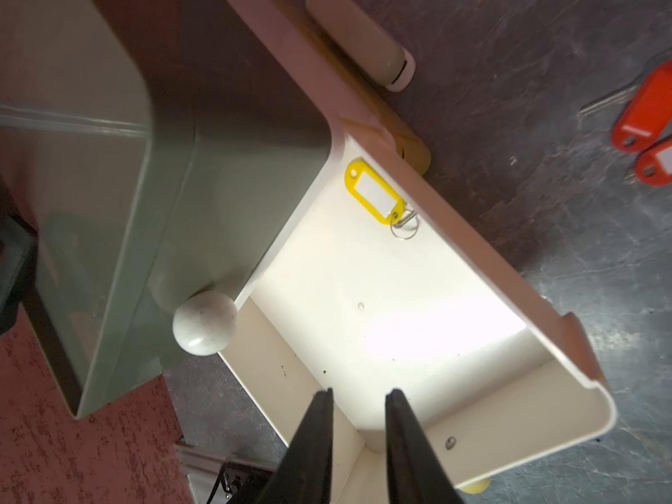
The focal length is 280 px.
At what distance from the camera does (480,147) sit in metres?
0.215

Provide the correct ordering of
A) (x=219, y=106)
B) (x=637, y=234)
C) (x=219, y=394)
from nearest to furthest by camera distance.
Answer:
(x=219, y=106) < (x=637, y=234) < (x=219, y=394)

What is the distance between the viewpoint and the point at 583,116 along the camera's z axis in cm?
17.7

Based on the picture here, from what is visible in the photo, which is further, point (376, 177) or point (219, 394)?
point (219, 394)

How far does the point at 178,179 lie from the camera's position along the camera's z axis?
0.265 feet

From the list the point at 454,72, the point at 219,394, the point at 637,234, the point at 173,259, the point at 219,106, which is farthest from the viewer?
the point at 219,394

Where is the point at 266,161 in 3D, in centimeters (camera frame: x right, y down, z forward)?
(-2.4, -2.9, 9.9)

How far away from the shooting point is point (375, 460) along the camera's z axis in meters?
0.240

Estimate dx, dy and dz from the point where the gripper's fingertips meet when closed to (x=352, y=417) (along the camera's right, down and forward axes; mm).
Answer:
(8, 88, 157)

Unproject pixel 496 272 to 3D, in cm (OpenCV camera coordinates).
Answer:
(7.5, 0.9, 12.6)

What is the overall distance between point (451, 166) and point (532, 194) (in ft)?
0.209

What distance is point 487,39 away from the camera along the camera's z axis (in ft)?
0.652

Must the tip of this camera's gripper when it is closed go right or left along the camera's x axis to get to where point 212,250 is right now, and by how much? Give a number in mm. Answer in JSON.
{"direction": "left", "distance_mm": 58}

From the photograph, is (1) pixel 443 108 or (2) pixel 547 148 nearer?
(2) pixel 547 148

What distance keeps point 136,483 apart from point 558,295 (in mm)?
840

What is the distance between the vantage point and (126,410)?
2.120 feet

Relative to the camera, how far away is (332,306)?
232mm

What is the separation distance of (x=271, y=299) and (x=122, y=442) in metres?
0.624

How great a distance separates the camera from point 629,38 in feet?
0.517

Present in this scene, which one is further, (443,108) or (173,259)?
(443,108)

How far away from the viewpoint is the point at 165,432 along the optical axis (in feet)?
2.264

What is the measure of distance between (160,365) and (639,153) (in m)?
0.325

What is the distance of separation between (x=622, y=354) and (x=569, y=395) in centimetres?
11.6

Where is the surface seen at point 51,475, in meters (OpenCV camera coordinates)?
(-0.505, 0.373, 0.550)

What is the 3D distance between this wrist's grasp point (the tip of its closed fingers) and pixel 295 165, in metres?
0.086

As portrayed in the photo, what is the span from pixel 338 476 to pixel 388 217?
0.642 ft

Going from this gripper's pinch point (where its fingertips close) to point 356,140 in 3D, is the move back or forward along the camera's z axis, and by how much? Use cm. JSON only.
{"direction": "forward", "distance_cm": 3.5}
